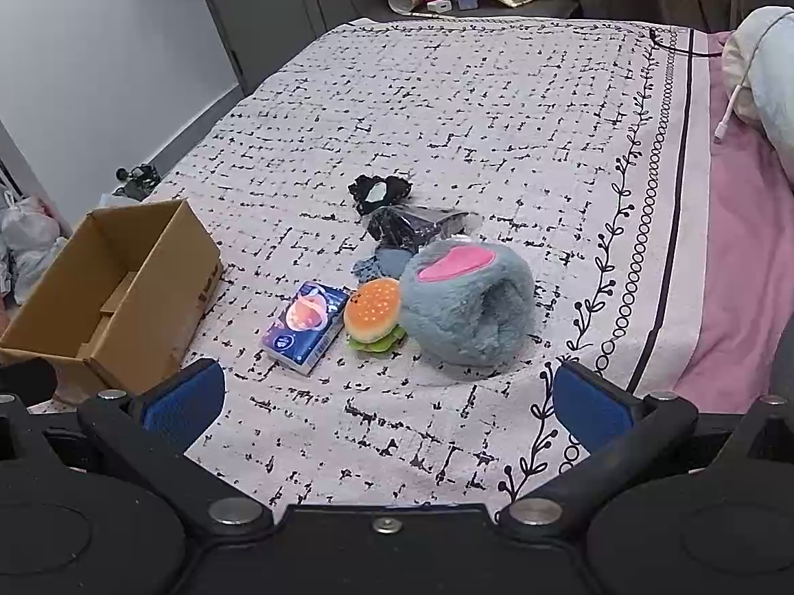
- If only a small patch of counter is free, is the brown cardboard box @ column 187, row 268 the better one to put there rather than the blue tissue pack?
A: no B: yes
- A
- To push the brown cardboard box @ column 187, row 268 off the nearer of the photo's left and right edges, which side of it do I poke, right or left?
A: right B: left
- A
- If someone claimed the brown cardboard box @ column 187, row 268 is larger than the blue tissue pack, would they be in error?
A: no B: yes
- A
